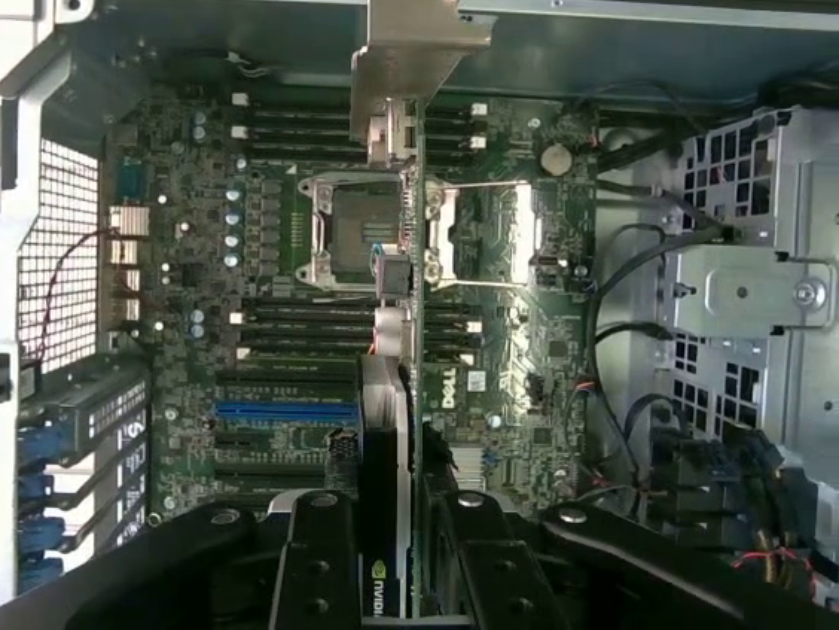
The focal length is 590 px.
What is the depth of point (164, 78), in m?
0.354
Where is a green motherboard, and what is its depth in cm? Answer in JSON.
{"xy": [249, 176], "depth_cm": 37.3}
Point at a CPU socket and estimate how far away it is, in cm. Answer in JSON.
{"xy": [354, 206], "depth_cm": 37.5}
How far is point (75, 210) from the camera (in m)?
0.304
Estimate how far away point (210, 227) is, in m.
0.373
